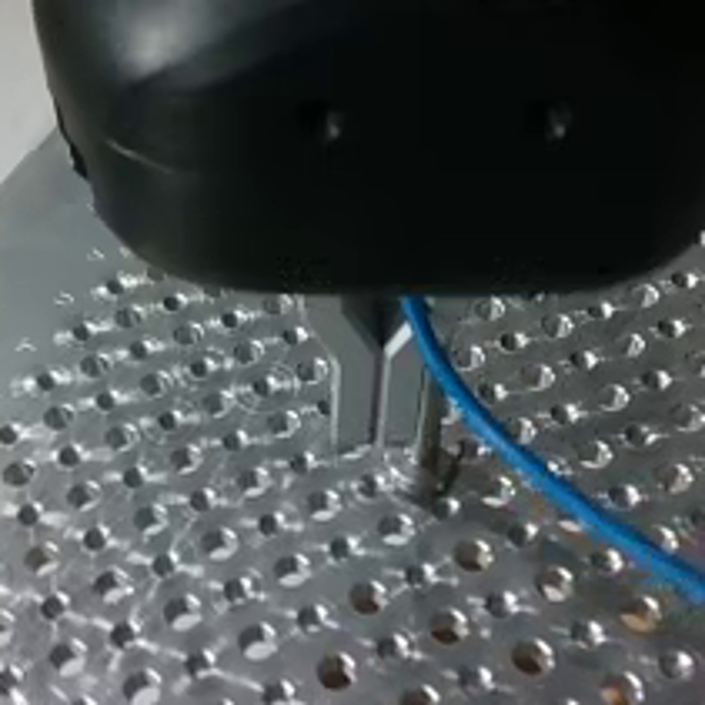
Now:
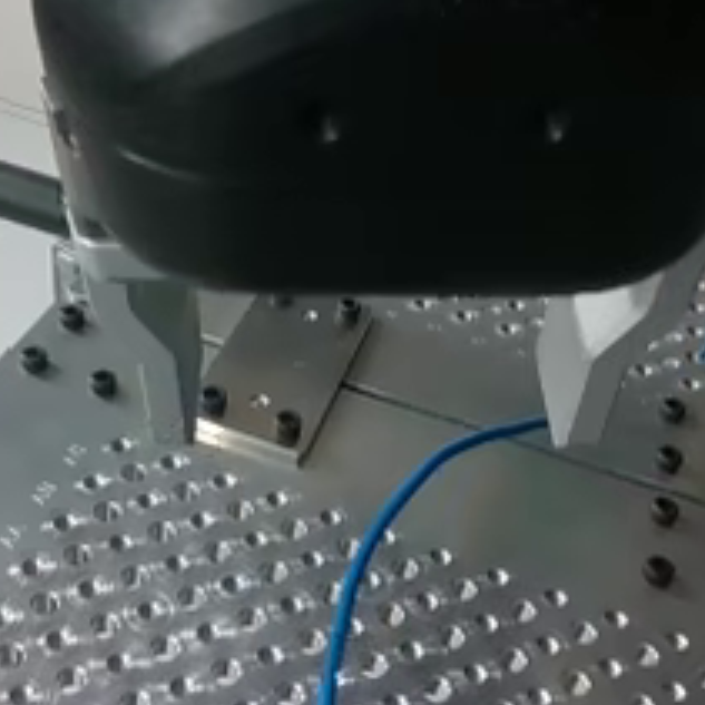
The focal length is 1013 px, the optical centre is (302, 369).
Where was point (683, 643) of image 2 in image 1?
out of view
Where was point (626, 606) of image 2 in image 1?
out of view
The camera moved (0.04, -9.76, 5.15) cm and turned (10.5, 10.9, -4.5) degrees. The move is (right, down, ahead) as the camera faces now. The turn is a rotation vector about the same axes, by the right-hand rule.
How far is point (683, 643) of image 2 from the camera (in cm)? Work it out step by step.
Same point in image 1: out of view, so can't triangulate
Depth by eye: about 33.3 cm
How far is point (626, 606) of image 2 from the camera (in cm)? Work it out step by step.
Same point in image 1: out of view, so can't triangulate
Depth by eye: about 34.0 cm
